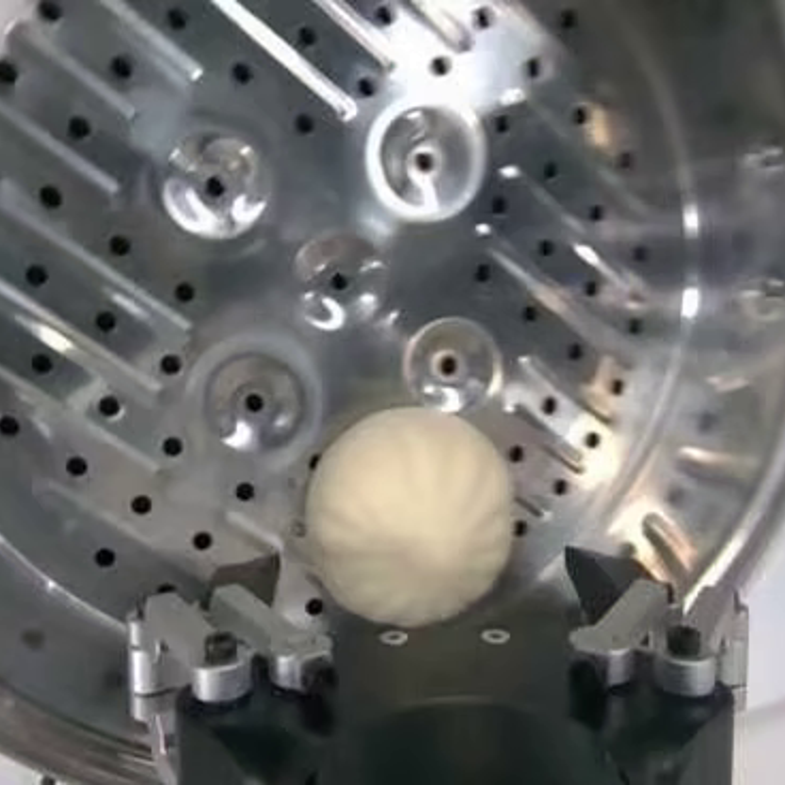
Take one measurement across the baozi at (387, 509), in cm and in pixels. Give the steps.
Real size ≈ 7.4 cm
Edges: (308, 483), (512, 551)
Apparent size = √((512 − 308)² + (551 − 483)²) = 215 px
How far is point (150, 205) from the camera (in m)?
0.23
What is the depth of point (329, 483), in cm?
22.9
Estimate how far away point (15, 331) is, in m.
0.22
